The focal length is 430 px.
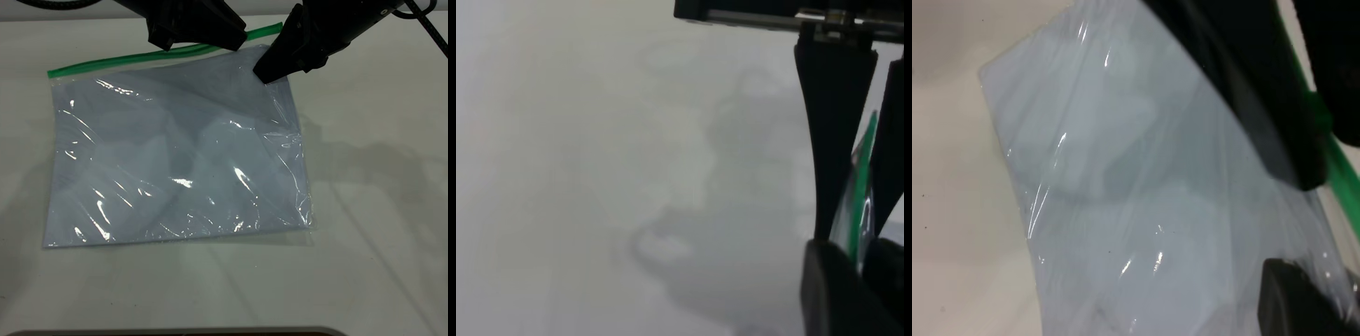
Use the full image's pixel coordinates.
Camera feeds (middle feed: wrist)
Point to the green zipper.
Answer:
(861, 203)

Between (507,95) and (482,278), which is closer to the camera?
(482,278)

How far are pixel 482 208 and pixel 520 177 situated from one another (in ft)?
0.12

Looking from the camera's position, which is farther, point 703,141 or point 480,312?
point 703,141

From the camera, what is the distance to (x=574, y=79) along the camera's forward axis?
0.42 meters

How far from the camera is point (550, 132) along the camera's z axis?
1.268 ft

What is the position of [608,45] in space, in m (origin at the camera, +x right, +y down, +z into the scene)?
(-0.080, -0.134, 0.453)

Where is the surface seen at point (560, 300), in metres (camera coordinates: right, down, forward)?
(-0.085, 0.087, 0.295)

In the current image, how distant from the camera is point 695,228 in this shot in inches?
13.01

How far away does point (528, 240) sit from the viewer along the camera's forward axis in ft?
1.07

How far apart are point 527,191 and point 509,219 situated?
0.03 meters

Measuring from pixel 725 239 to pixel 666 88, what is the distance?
170mm

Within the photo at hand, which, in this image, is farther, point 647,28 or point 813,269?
point 647,28

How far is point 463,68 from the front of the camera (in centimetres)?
42.9

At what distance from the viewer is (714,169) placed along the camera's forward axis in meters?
0.36

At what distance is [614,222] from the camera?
1.093 feet

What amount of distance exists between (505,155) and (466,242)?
0.08 metres

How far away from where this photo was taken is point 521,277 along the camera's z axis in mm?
310
